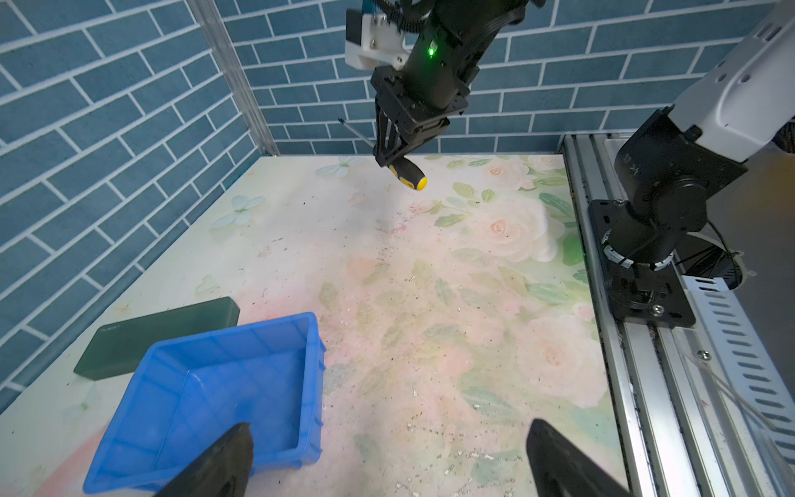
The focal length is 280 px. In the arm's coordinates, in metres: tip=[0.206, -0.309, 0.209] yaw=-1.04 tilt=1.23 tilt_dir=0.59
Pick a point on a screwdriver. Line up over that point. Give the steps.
Screwdriver: pixel (404, 168)
Where the gripper would land: (424, 494)
Gap right in the picture ≈ 0.010 m (measured in the arm's xy plane; from this camera angle, the point appears left of the landing spot)
Gap up in the picture ≈ 0.289 m
Picture right, in the arm's axes = (cos(yaw), sin(yaw)) = (cos(-1.04), sin(-1.04)) = (0.506, -0.862)
Picture up, in the arm's axes = (-sin(yaw), cos(yaw)) = (0.862, 0.506)
Move = gap right × picture right + gap up × picture up = 0.010 × (0.506, -0.862) + 0.289 × (0.862, 0.506) = (0.254, 0.138) m
New position = tip + move = (0.206, -0.309) + (0.254, 0.138) = (0.460, -0.171) m
Distance to move = √(0.254² + 0.138²) = 0.289 m
Lined up before moving (within 0.02 m)? 0.289 ≥ 0.02, so no
